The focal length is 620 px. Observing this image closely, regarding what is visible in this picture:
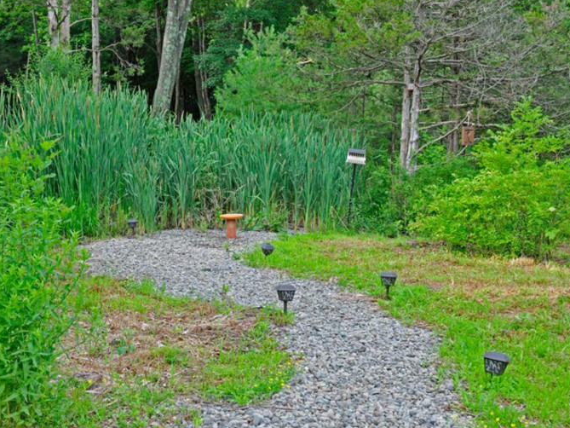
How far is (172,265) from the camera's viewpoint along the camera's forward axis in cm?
587

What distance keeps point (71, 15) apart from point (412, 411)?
19.8 m

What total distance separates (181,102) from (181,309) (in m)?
19.6

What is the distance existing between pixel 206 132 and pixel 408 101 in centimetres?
312

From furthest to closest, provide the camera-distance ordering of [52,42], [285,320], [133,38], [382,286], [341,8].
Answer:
1. [133,38]
2. [52,42]
3. [341,8]
4. [382,286]
5. [285,320]

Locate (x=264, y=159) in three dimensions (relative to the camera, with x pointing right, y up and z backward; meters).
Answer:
(-0.26, 0.68, -7.83)

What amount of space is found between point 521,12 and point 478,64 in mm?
3761

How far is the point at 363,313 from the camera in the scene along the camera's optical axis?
4.51 metres

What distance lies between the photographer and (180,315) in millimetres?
4299

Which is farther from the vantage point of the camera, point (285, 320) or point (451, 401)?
point (285, 320)

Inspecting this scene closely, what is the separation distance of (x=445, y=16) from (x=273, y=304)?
17.8 ft

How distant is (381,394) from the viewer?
3.19 m

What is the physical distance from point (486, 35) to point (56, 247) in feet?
20.5

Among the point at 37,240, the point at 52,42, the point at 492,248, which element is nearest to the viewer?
the point at 37,240

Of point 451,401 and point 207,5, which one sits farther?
point 207,5

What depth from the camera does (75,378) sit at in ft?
10.0

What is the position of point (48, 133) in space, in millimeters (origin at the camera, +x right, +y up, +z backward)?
(-2573, 878, -6826)

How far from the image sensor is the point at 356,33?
8.09 meters

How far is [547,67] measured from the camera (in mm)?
8931

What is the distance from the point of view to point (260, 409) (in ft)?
9.70

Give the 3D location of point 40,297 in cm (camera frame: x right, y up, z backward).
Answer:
(-94, -32, -242)

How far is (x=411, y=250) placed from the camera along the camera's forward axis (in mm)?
6683

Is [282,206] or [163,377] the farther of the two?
[282,206]
